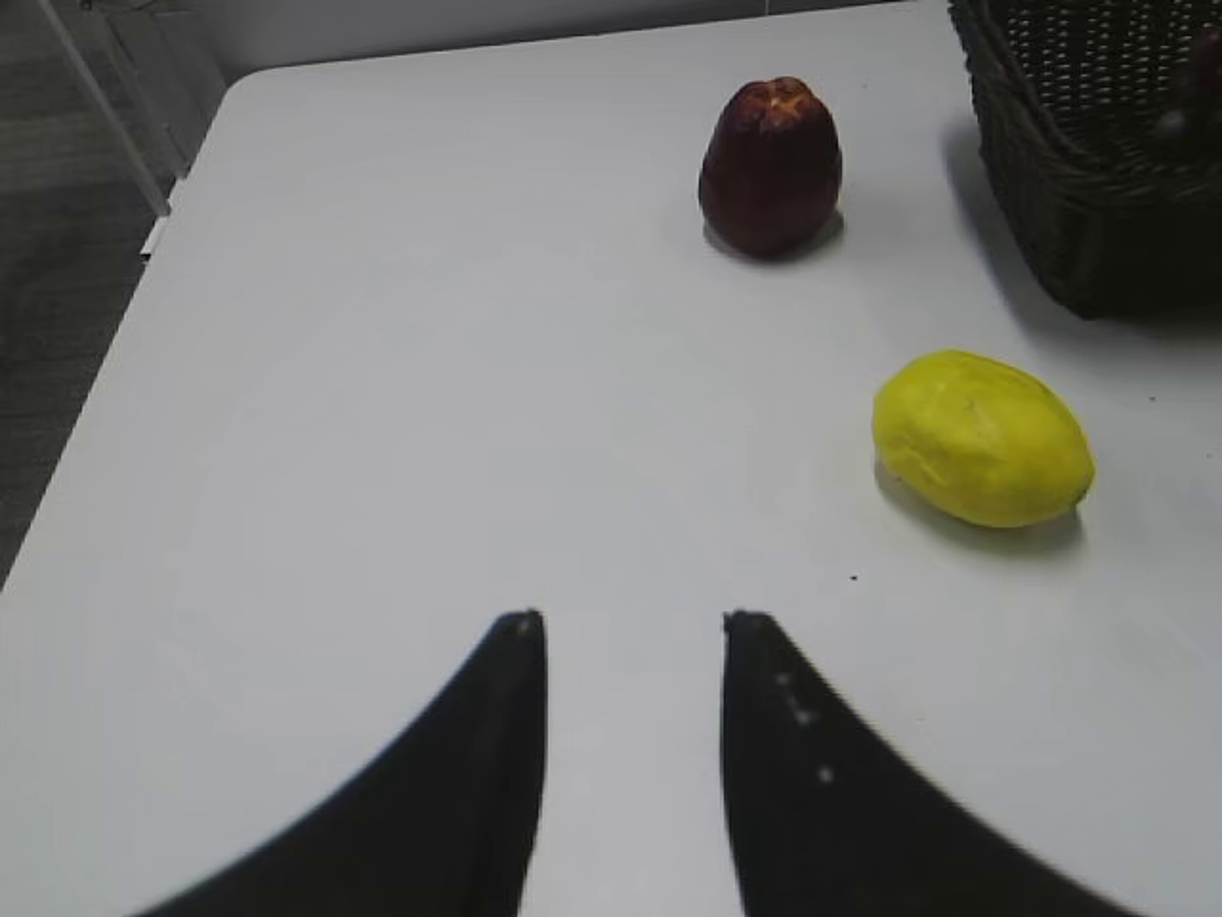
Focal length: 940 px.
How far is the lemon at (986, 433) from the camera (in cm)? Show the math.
Physical size ~ 5.9 cm
Edge pixels: (946, 515), (1019, 369)
Size in the image = sqrt((1019 - 946)**2 + (515 - 369)**2) = 163 px
Distance = focal length * physical size / size in the image = 940 * 5.9 / 163 = 34.0 cm
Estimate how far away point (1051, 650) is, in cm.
33.5
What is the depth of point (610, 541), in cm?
37.4
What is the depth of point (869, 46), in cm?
58.7
